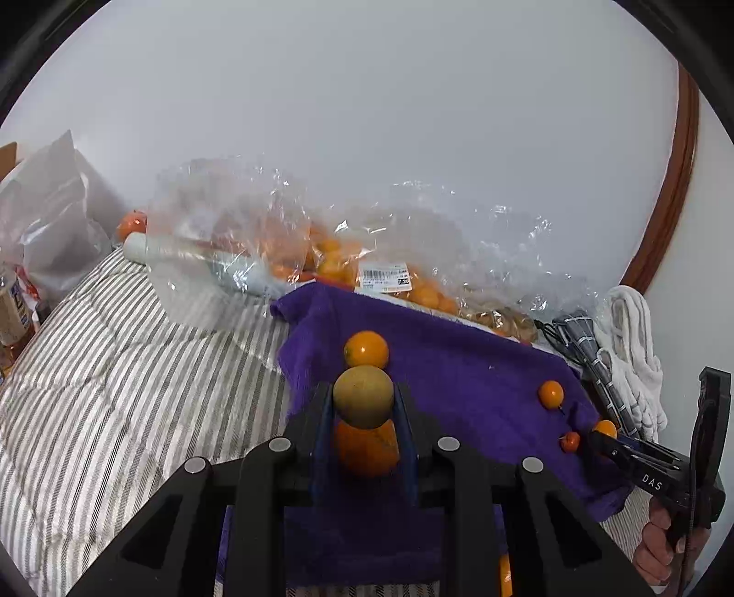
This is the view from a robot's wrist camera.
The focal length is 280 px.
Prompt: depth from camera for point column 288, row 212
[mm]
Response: 262 mm

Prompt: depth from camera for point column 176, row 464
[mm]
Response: 116 mm

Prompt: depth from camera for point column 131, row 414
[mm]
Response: 123 mm

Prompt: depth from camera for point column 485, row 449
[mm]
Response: 194 mm

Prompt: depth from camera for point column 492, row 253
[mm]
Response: 348 mm

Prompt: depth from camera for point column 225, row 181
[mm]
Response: 239 mm

